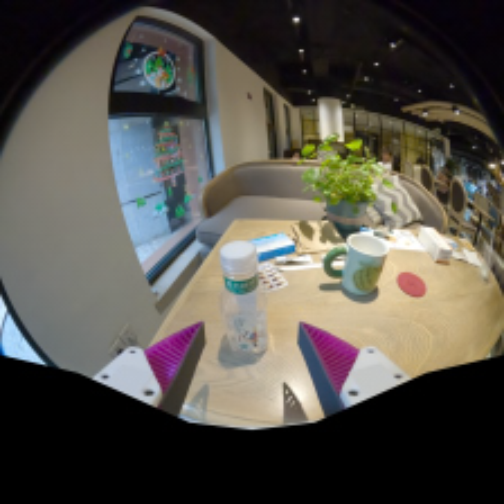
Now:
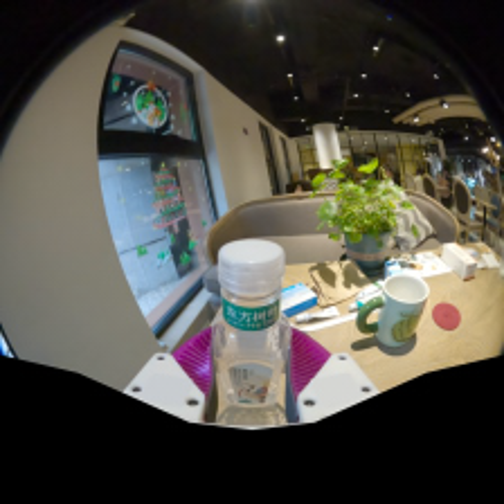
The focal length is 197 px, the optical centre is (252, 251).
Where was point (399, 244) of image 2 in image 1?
[385, 221]
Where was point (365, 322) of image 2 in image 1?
[330, 266]
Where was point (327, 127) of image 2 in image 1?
[332, 101]
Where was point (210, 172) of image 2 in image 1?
[210, 132]
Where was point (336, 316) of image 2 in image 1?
[309, 262]
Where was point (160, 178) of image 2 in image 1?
[163, 136]
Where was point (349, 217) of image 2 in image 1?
[330, 183]
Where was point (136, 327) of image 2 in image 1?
[132, 272]
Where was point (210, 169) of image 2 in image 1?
[210, 130]
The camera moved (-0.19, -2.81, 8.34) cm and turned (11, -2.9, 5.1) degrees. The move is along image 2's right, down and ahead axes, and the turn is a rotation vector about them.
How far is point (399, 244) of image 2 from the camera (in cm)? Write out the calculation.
In image 1: (385, 221)
Lens distortion: too large to triangulate
Depth by eye ~ 100.1 cm
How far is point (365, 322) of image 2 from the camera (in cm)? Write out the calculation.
In image 1: (330, 266)
Lens distortion: too large to triangulate
Depth by eye ~ 24.7 cm
